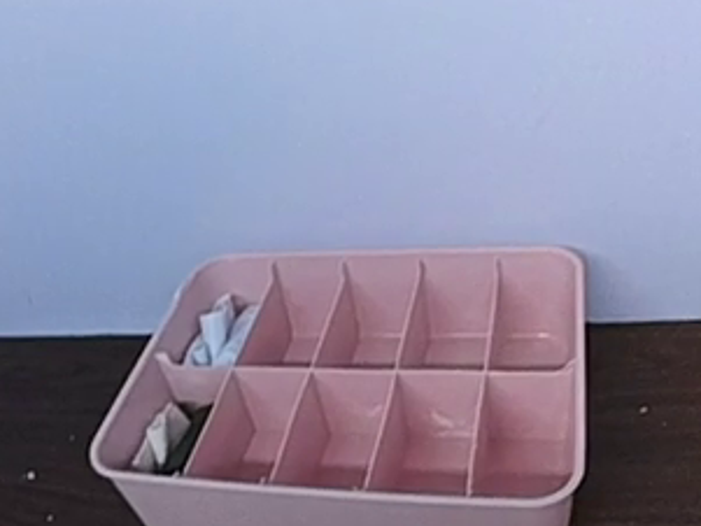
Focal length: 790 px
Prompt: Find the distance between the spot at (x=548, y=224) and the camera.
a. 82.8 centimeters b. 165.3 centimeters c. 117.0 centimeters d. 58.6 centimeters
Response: d.

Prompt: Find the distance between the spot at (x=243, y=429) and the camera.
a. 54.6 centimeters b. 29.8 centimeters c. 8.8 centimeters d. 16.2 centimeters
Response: a.

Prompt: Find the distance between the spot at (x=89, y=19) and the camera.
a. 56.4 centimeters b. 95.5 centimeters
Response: a.

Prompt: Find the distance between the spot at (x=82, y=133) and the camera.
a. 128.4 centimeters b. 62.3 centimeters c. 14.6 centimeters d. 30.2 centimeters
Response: b.

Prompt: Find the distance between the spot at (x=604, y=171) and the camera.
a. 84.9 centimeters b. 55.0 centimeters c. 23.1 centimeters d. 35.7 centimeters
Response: b.

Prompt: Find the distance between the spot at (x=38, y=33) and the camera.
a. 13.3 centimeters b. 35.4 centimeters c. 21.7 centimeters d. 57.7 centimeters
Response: d.

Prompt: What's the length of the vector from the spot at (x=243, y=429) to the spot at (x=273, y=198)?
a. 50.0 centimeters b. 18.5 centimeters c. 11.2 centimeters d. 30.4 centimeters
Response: b.

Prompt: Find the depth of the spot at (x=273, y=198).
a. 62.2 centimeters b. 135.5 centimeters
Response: a.

